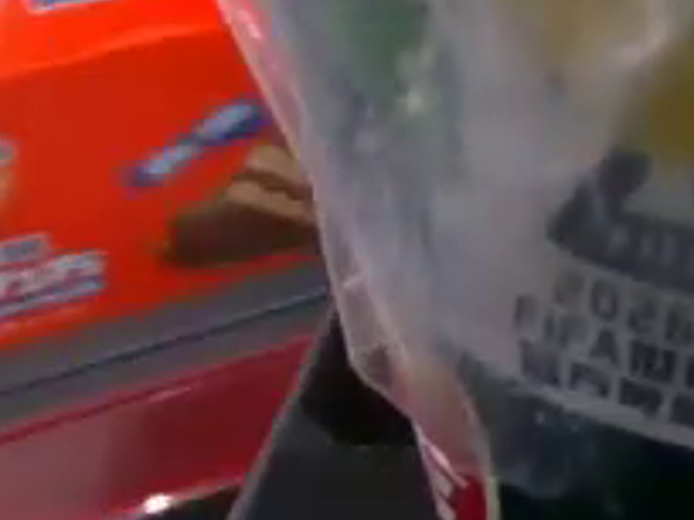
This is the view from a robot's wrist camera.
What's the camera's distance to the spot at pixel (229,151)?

It's 320 millimetres away.

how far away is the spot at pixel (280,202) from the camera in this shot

Roughly 340 millimetres from the viewpoint.

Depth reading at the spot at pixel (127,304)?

The spot at pixel (127,304) sits about 354 millimetres away.

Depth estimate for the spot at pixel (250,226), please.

The spot at pixel (250,226) sits about 344 millimetres away.

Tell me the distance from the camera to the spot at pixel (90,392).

About 348 millimetres.

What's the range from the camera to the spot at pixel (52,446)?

The spot at pixel (52,446) sits about 350 millimetres away.

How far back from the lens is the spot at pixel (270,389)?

It's roughly 360 millimetres from the lens.

